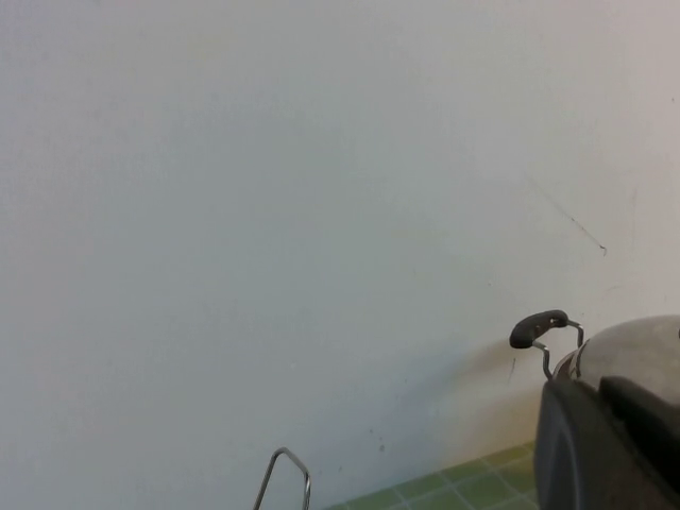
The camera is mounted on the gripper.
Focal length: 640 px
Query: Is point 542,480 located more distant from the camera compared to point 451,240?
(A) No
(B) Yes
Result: A
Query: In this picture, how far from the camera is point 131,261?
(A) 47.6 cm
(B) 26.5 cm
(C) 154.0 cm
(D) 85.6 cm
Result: A
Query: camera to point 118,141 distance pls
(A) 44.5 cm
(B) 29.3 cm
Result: A
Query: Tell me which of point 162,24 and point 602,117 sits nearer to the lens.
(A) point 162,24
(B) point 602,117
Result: A
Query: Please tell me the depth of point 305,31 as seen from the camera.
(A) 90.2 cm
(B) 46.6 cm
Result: B
